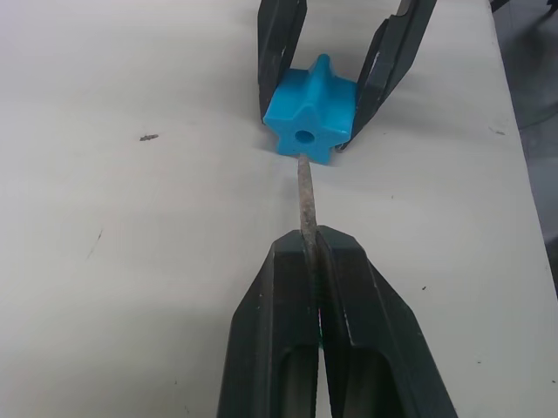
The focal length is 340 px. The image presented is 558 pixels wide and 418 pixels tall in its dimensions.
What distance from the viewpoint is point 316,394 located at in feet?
0.205

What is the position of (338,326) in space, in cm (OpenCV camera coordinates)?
(1.1, 2.1, 6.2)

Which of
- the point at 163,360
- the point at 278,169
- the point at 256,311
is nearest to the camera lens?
the point at 256,311

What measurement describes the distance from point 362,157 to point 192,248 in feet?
0.262

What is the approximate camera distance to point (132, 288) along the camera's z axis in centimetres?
11.3

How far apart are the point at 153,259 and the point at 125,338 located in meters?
0.026

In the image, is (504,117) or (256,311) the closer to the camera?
(256,311)

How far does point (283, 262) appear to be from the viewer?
7.3 centimetres

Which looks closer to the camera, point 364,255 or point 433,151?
point 364,255

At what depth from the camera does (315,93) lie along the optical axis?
126 millimetres

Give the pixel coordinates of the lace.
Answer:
[308, 196]

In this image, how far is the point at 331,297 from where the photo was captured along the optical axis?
0.067 metres

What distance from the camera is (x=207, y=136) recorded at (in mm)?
146

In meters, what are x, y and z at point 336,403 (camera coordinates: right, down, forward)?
(0.011, 0.038, 0.066)

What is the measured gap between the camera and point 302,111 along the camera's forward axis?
0.409ft

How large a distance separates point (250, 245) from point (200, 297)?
25 mm

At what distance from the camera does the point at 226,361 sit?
59mm
